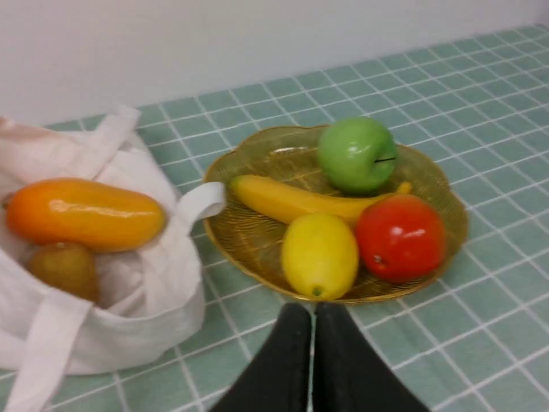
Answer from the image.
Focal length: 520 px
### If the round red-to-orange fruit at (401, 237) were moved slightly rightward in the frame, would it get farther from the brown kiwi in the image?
yes

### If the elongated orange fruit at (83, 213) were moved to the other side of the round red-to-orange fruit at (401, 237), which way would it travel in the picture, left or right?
right

